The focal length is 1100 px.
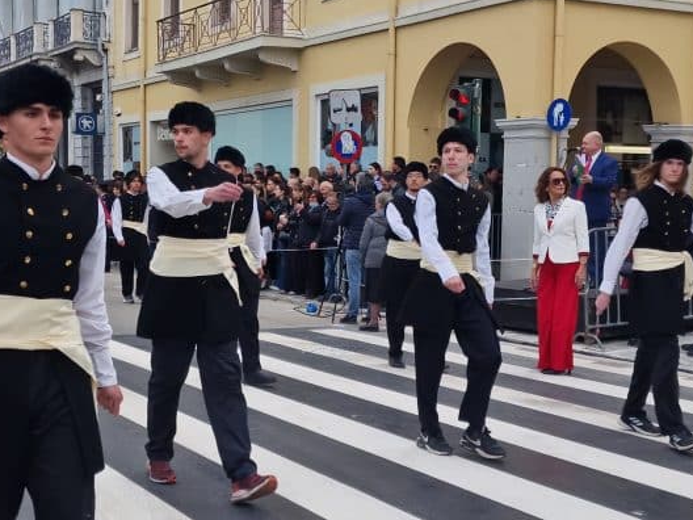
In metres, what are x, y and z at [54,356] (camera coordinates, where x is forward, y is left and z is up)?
(3.55, 0.96, -0.32)

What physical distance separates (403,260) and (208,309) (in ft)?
13.8

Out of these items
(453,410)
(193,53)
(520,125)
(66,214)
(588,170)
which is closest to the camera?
(66,214)

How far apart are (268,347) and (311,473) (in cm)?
513

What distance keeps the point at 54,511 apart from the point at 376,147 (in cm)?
1667

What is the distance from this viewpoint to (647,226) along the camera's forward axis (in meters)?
7.57

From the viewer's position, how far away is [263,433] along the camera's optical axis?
24.4 ft

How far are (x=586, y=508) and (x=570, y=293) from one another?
453 cm

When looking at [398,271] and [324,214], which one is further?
[324,214]

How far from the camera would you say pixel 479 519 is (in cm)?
561

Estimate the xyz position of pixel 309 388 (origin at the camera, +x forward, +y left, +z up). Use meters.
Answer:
(9.18, 0.31, -1.06)

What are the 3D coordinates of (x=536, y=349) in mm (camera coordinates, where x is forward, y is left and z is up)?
(11845, -1982, -949)

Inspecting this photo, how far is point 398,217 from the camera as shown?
387 inches

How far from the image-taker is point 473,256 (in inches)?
280

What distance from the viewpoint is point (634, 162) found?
2045 cm

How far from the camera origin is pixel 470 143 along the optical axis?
22.6 ft

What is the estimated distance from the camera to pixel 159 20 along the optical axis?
24860 millimetres

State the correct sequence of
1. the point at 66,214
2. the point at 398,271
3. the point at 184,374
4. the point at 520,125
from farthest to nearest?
the point at 520,125 → the point at 398,271 → the point at 184,374 → the point at 66,214

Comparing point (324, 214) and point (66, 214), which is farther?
point (324, 214)

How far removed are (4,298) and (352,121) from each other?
12701 mm

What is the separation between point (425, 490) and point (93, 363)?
9.14ft

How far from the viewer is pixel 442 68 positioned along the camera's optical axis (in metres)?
18.6
